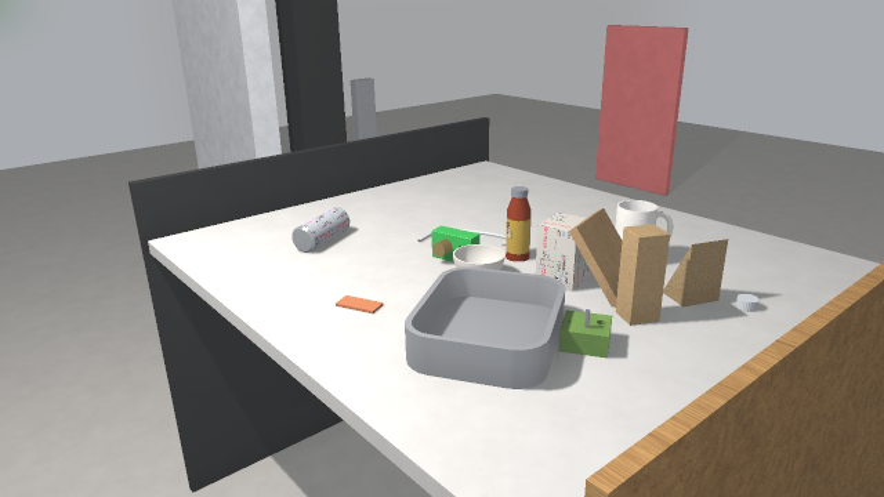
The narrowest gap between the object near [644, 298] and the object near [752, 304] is 14.0 cm.
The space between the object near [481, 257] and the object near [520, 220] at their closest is 4.9 cm.
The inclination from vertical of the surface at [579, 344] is 0°.
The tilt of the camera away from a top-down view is 68°.
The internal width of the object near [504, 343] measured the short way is 17.7 cm.
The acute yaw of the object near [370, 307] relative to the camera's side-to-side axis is 25°.
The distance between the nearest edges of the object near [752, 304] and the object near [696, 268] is 2.6 cm.
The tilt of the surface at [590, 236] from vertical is 35°.
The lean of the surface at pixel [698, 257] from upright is 0°.
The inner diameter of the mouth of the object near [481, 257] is 8.5 cm.
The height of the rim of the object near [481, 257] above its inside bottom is 3.9 cm.
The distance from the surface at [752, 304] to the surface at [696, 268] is 10.0 cm.
